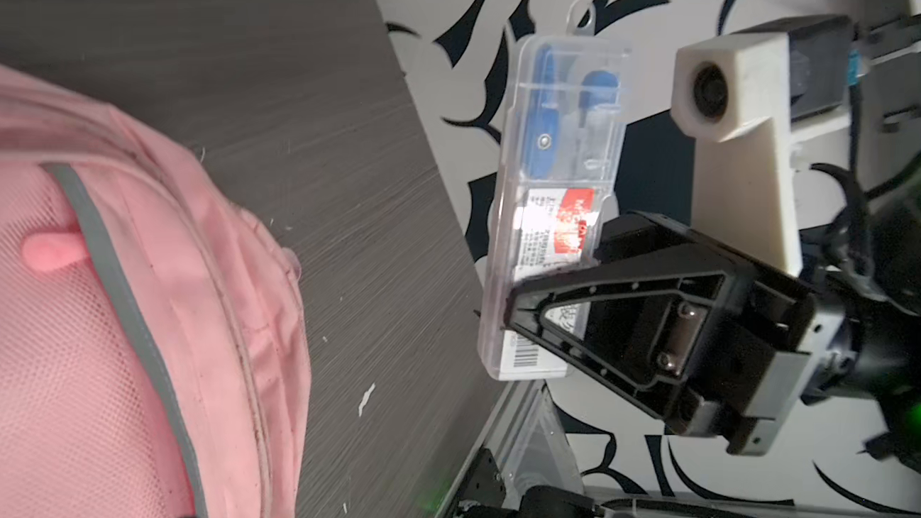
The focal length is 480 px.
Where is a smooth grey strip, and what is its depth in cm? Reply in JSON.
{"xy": [110, 272], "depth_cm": 19.7}
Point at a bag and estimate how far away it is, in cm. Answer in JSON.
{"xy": [6, 373], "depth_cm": 17.0}
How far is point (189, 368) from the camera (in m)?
0.224
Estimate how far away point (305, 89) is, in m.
0.471
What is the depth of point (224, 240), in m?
0.291
